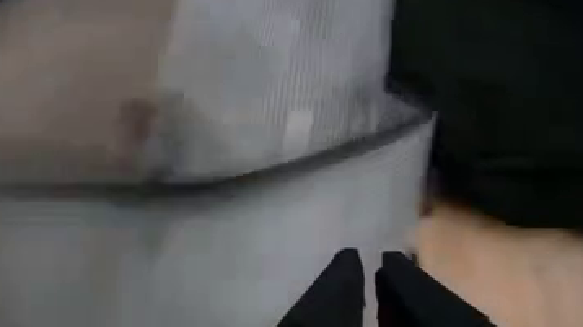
The picture puts the spot at pixel <461, 274> at a depth of 45.2cm.
Seen from the camera, the spot at pixel <212, 192> lies at a depth of 31.8cm.
Of the spot at pixel <486, 41> and the spot at pixel <168, 287>, nearest the camera position is the spot at pixel <168, 287>.
The camera is separated from the spot at pixel <196, 269> by 30.6cm.
The spot at pixel <204, 202> lies at roughly 31.5cm from the camera.
The distance from the camera to the spot at pixel <212, 223> comes out to 31.4cm.
The spot at pixel <212, 223> and the spot at pixel <486, 41> sit about 36.5cm from each other.
